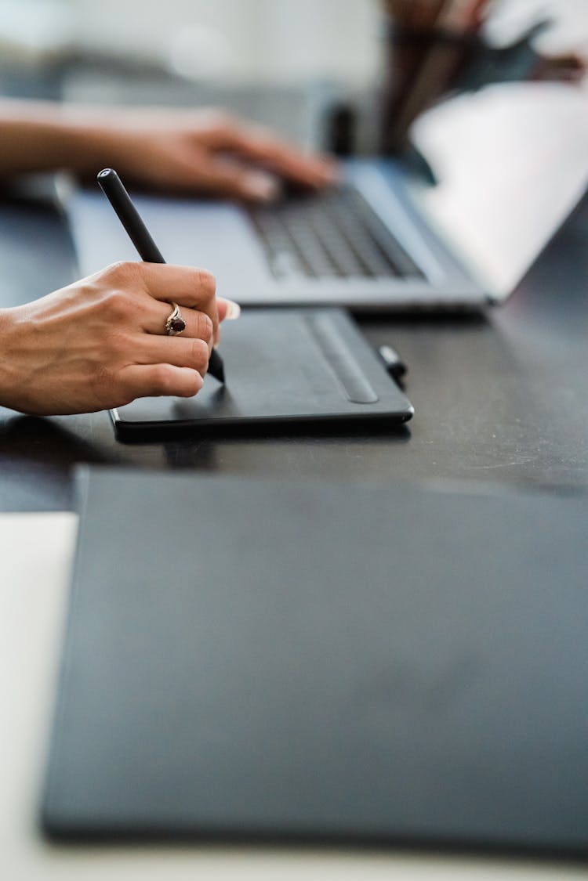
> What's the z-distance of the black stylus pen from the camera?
I'd say 80.0 centimetres.
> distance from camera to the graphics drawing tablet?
About 84.3 centimetres.
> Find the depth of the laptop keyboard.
Roughly 109.2 centimetres.
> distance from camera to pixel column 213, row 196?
Maybe 117.9 centimetres.
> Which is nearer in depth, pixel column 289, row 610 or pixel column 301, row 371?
That would be pixel column 289, row 610.
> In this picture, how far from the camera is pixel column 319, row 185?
About 123.2 centimetres.
